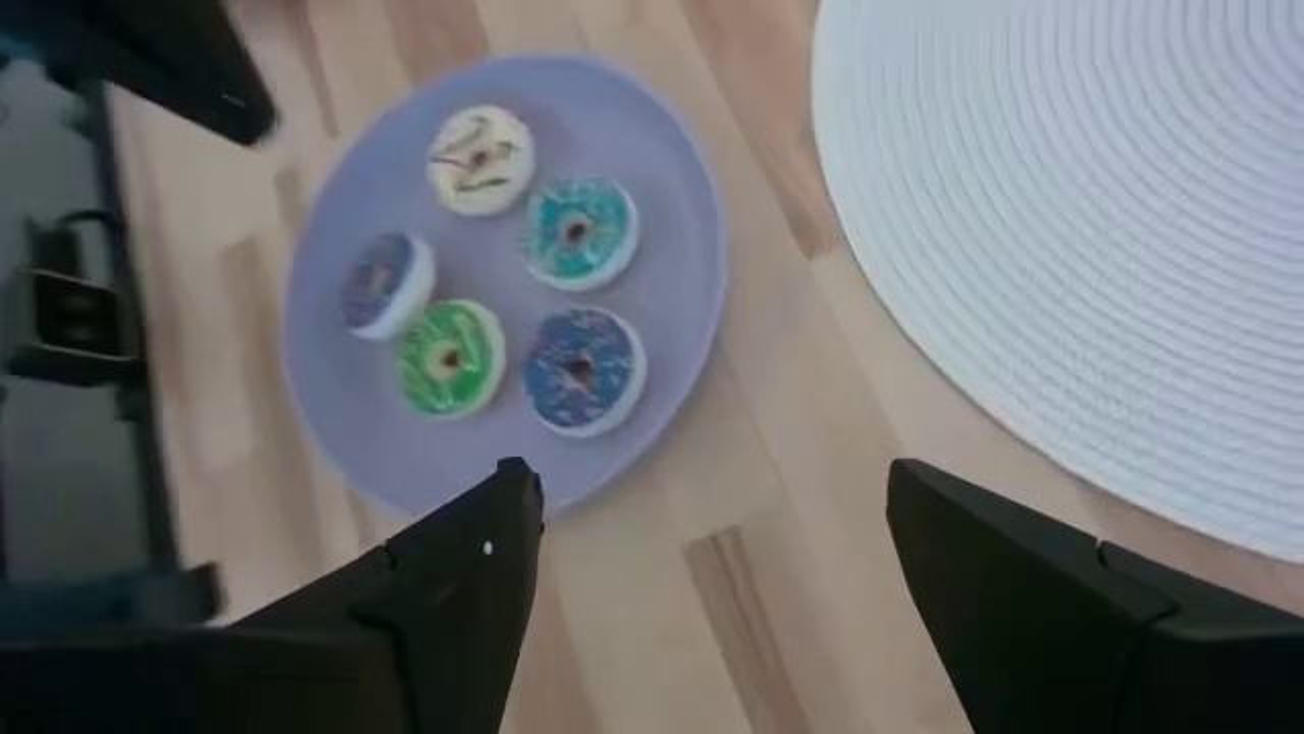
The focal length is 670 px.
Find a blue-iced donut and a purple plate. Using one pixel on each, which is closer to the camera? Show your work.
Blue-iced donut: pixel (585, 359), depth ≈ 24.9 cm
Purple plate: pixel (608, 131), depth ≈ 27.7 cm
Compare the depths: 24.9 < 27.7
Closer: blue-iced donut
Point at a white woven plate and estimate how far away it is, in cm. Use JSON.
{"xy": [1062, 135], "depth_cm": 23.3}
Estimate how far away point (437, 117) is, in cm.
29.6
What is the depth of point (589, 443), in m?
0.249
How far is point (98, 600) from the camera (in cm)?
31.0
